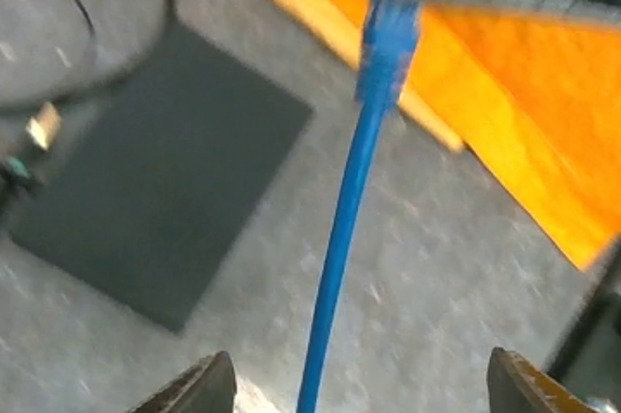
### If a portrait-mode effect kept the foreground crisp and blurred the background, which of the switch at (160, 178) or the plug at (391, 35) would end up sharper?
The plug.

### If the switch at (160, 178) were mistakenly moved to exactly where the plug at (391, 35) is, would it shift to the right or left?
Right.

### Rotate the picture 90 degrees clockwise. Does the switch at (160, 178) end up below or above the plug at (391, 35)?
Above.

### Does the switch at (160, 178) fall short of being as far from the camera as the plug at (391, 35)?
No.

